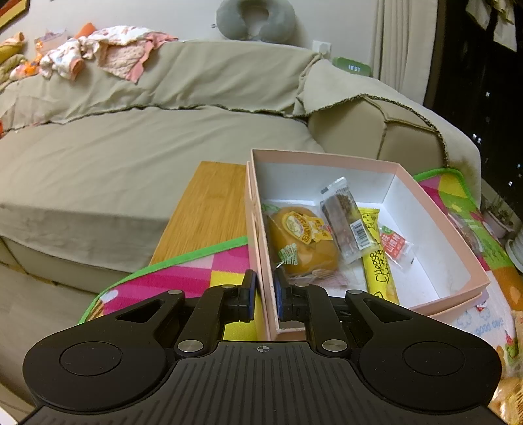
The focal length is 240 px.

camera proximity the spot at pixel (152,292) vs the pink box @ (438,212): The spot at pixel (152,292)
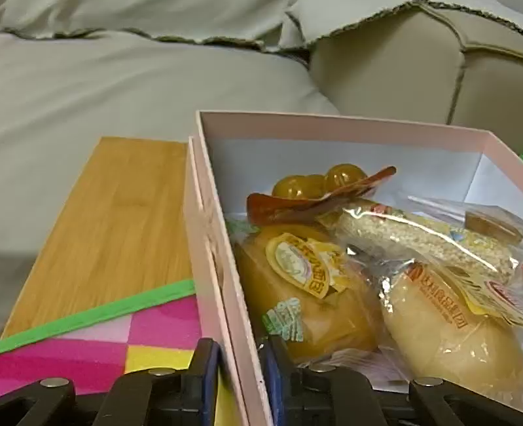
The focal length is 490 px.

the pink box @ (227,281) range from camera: 152 mm
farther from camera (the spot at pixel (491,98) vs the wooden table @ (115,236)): The spot at pixel (491,98)
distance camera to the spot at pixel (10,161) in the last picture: 457 mm
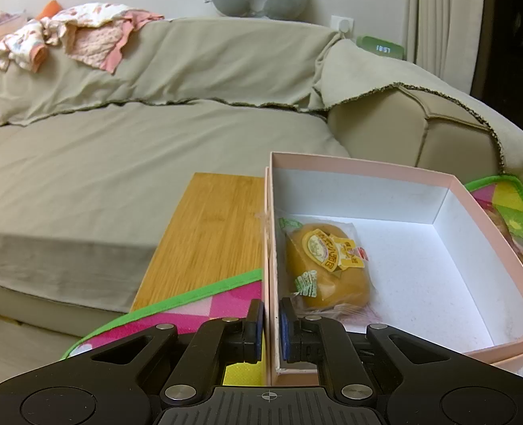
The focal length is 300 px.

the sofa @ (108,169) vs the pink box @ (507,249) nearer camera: The pink box
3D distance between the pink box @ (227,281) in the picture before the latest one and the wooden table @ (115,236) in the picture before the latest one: 145 mm
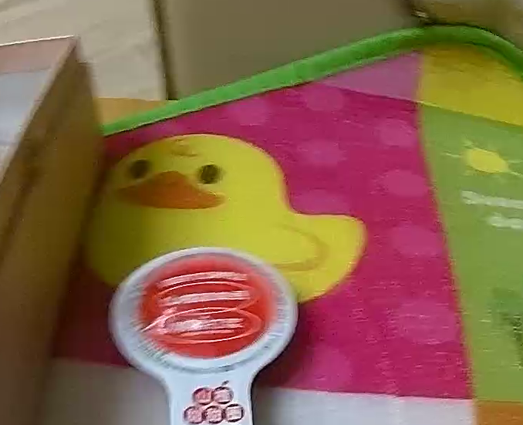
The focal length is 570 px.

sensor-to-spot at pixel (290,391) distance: 182 mm
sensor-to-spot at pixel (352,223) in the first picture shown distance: 232 mm
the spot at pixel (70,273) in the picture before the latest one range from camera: 432 mm
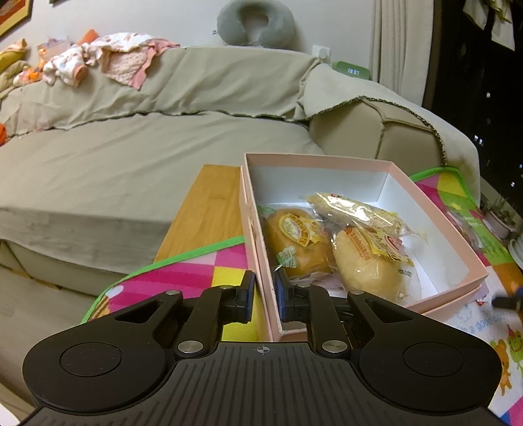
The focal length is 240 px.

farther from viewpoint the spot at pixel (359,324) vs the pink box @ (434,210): The pink box @ (434,210)
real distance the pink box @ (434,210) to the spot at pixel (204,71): 877 mm
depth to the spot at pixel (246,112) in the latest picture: 861 mm
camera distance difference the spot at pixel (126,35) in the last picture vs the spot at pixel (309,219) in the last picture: 460 mm
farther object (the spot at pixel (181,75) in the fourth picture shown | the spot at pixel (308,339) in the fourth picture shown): The spot at pixel (181,75) in the fourth picture shown
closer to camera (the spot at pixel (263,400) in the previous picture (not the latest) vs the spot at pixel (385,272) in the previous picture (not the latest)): The spot at pixel (263,400) in the previous picture (not the latest)
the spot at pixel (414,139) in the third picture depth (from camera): 343 mm
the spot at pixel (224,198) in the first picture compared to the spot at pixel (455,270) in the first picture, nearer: The spot at pixel (455,270) in the first picture
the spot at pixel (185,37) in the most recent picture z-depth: 819 mm
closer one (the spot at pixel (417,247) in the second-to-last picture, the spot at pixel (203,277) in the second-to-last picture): The spot at pixel (203,277) in the second-to-last picture
